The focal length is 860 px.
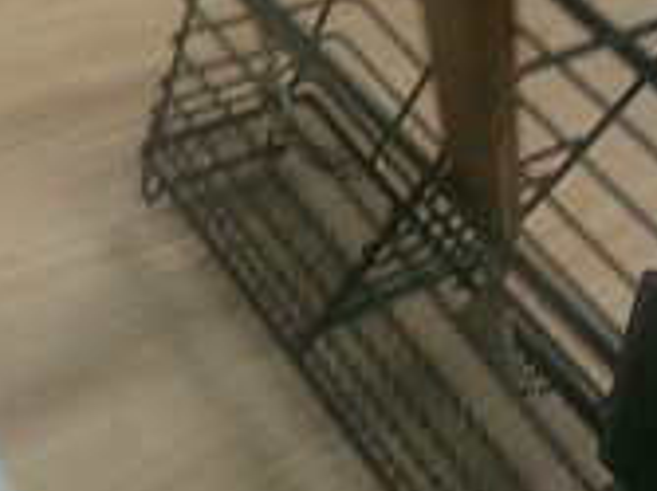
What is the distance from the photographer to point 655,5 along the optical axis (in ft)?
1.723

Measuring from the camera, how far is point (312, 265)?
334mm

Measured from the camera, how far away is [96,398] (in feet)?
0.880

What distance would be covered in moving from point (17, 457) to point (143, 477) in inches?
1.56

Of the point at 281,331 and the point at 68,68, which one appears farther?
the point at 68,68

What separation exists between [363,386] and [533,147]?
0.161 m

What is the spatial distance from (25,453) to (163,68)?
0.618 ft

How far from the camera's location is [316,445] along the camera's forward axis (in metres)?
0.288

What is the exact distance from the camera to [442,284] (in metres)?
0.347

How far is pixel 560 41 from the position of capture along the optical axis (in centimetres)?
47.4

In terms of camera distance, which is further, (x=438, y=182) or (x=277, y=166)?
(x=277, y=166)

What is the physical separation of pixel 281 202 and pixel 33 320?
0.114 meters

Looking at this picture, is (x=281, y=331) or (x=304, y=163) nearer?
(x=281, y=331)

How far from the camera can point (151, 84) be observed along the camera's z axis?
363mm

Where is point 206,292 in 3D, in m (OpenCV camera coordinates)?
(-0.045, 0.017, 0.309)

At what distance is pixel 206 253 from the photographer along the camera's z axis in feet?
1.049

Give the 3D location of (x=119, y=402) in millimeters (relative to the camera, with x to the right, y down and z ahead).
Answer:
(-68, 51, 271)
